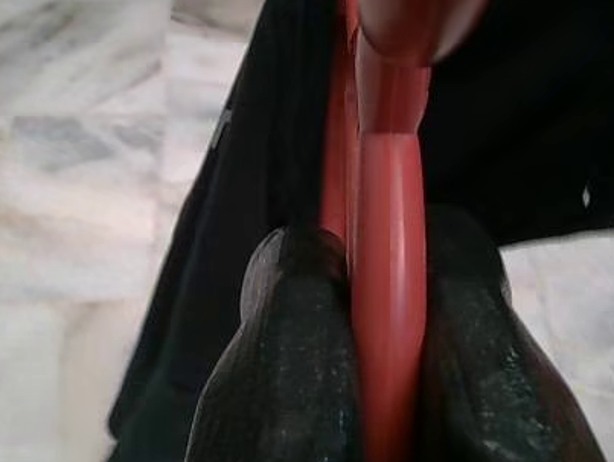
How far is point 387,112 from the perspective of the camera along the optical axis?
0.071 metres

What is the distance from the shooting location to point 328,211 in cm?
10.4

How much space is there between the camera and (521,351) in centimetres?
6.2

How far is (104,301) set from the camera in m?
0.884

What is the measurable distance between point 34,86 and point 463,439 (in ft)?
3.860

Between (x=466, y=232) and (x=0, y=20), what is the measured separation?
131.2cm

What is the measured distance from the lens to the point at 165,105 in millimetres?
1071

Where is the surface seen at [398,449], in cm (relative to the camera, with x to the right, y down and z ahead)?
(1.0, 2.3, 6.4)

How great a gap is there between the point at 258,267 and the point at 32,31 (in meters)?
1.256

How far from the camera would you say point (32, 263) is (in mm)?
908

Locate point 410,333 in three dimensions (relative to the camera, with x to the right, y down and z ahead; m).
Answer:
(0.011, 0.011, 0.066)

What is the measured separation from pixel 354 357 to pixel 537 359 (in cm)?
1.9

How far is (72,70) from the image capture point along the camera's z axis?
110.8 cm

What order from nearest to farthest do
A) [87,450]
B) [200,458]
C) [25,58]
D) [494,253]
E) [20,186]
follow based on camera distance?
[200,458], [494,253], [87,450], [20,186], [25,58]

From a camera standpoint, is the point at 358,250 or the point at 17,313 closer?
the point at 358,250

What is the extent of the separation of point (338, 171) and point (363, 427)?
0.053 metres

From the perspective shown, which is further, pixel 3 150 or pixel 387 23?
pixel 3 150

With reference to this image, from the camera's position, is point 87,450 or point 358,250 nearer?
point 358,250

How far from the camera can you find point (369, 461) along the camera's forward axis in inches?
2.47

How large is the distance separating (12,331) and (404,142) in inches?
35.42

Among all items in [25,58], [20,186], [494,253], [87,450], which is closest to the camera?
[494,253]

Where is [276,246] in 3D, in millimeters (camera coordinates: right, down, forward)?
(-4, 2, 81)

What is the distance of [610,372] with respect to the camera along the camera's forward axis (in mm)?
884
